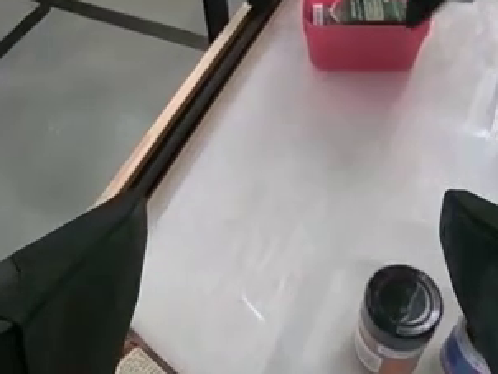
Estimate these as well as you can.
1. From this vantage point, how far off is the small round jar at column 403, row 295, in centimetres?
Maybe 30.8 centimetres.
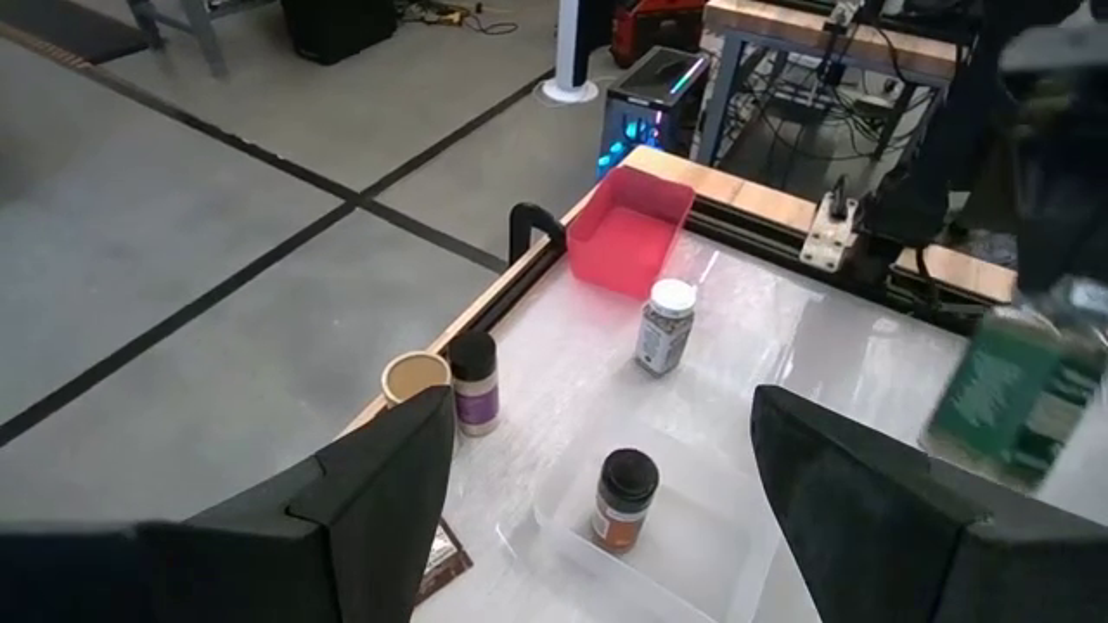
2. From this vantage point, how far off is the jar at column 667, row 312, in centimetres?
Maybe 56.8 centimetres.
